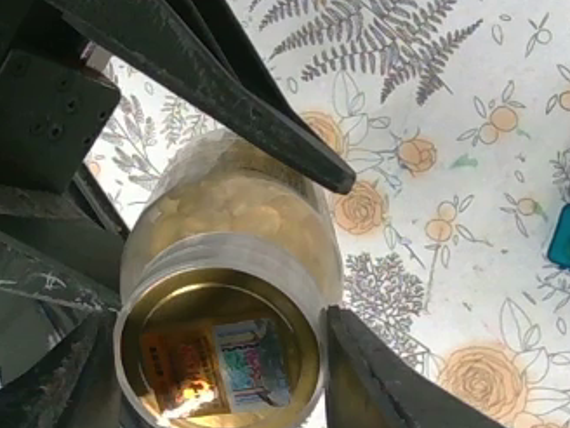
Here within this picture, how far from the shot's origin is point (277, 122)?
0.601ft

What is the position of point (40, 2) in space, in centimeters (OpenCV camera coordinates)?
(-6.3, -5.4, 19.0)

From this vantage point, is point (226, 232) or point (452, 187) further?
point (452, 187)

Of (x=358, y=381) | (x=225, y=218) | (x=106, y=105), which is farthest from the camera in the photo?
(x=106, y=105)

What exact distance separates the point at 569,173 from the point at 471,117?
0.170ft

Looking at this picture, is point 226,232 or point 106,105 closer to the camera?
point 226,232

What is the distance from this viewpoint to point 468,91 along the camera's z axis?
374mm

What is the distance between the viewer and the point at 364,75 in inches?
15.48

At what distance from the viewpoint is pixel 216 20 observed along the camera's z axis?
0.212m

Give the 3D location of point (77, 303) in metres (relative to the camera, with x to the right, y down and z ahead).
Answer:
(-0.054, 0.023, 0.190)

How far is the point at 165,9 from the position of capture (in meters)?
0.169

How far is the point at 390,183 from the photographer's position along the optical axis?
1.266ft

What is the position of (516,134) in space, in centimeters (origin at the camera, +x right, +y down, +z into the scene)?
(10.9, -3.7, 36.5)

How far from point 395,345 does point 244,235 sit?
0.823ft

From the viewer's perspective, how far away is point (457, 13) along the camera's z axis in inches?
14.86

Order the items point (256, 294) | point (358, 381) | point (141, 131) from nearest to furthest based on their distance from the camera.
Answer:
point (358, 381)
point (256, 294)
point (141, 131)

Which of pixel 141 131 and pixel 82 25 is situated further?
pixel 141 131

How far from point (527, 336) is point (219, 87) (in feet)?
0.788

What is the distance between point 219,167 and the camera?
0.178 m

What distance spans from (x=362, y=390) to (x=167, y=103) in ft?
1.163

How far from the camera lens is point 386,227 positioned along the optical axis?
386 millimetres

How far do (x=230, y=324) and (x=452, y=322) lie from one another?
25.8cm

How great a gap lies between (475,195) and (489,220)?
13 mm
